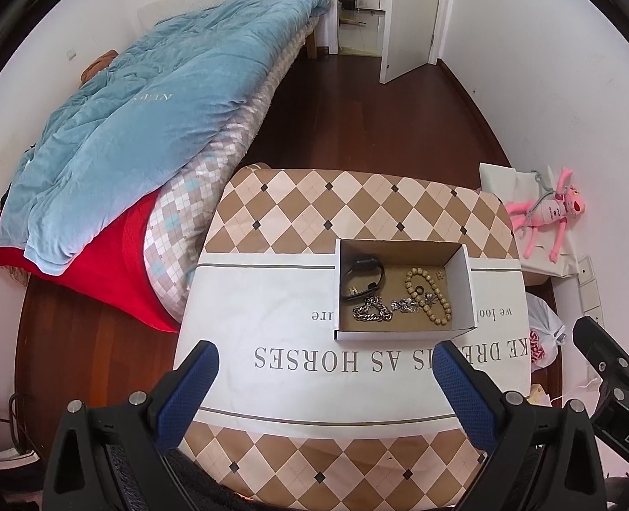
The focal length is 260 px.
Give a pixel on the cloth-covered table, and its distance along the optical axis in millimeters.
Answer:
(279, 301), 383 millimeters

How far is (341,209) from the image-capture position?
450 millimetres

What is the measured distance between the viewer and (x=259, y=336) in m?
0.36

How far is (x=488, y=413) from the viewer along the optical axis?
57 mm

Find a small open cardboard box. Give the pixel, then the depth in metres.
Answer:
[461, 292], 0.324 metres

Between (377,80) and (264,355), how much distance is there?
1.89 m

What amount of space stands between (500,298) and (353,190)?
325mm

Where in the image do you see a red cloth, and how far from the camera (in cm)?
(100, 267), 42.8 cm

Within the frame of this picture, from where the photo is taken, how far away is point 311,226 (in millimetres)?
437

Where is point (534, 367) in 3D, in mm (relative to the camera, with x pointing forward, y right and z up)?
(574, 723, -363)

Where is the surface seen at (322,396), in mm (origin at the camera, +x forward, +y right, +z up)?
(317, 9, -189)

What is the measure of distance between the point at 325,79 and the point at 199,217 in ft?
5.20

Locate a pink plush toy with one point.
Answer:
(548,211)

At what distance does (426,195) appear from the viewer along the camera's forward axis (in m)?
0.46

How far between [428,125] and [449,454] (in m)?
1.51

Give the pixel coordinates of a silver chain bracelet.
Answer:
[371, 312]

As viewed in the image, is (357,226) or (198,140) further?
(198,140)

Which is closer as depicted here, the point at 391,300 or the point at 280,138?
the point at 391,300

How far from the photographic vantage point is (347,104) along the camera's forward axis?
4.479 feet

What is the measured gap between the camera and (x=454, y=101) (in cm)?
139.8

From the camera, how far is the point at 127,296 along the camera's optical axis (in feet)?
1.59

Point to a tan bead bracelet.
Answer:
(429, 292)

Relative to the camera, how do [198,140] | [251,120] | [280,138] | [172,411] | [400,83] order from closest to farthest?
[172,411] → [198,140] → [251,120] → [280,138] → [400,83]
